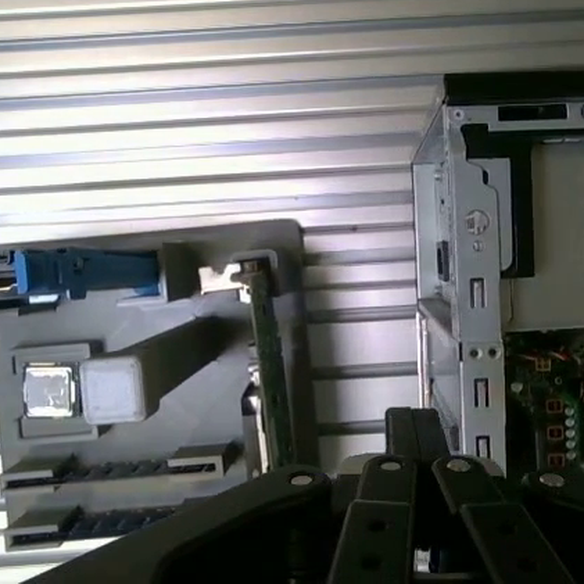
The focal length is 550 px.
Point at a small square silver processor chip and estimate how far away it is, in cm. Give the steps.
Pixel: (47, 389)
Endpoints: (49, 365), (49, 416)
Size in pixels = 416 - 365 = 51 px
Actual size ≈ 3.4 cm
Distance = focal length * actual size / size in pixels = 550 * 3.4 / 51 = 36.7 cm
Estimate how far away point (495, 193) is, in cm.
20.7
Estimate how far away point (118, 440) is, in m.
0.372
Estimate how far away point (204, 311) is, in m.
0.371
